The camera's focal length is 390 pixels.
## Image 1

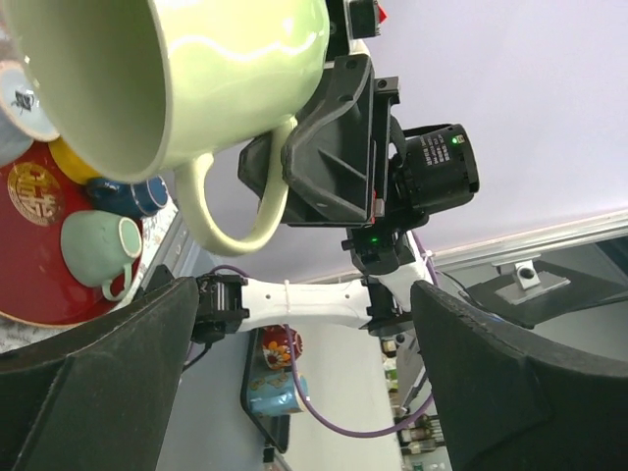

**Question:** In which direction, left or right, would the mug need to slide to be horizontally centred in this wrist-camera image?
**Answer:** Right

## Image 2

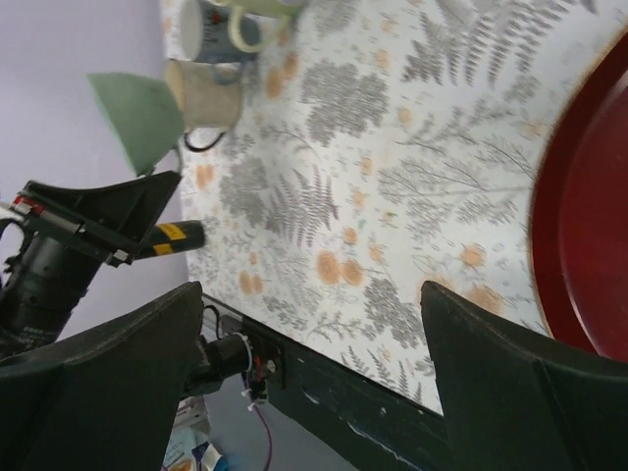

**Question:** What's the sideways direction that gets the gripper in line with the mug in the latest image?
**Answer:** Left

